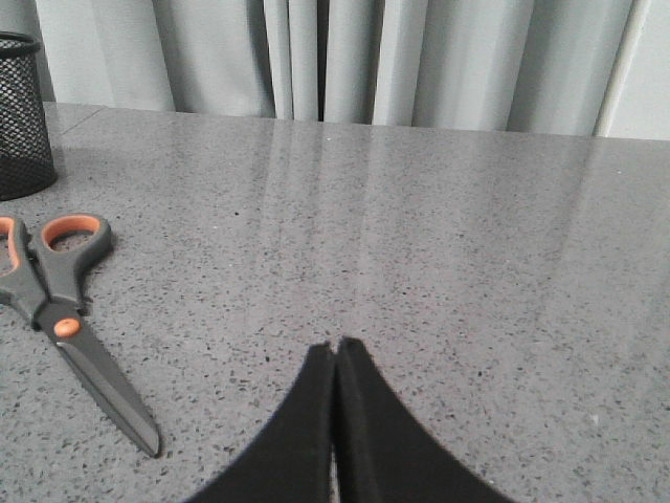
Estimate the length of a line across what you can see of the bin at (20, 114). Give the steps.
Physical span: about 11.3 cm
Edge pixels: (28, 36), (28, 195)
Span in pixels = 195 - 36 = 159 px
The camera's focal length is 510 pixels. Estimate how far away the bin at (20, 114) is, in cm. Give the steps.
Depth = focal length * physical span / span in pixels = 510 * 11.3 / 159 = 36.2 cm
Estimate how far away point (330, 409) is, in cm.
8.4
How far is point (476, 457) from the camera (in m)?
0.187
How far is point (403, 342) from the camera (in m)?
0.241
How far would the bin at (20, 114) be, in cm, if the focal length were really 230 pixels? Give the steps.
Depth = focal length * physical span / span in pixels = 230 * 11.3 / 159 = 16.3 cm
